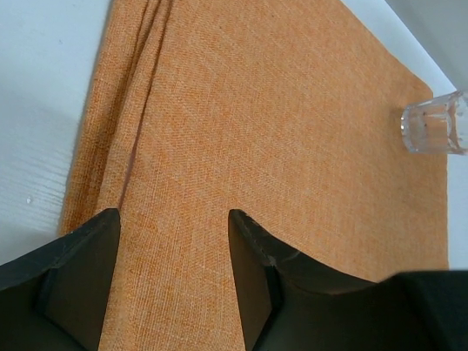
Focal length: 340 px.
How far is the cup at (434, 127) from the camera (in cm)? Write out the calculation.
Real size ≈ 6.6 cm
Edges: (434, 98), (434, 152)
Apparent size = 152 - 98 = 54 px
Depth = focal length * real size / apparent size = 340 * 6.6 / 54 = 41.6 cm
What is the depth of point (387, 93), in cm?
42.8
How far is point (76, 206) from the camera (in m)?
0.191
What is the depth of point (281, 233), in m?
0.279
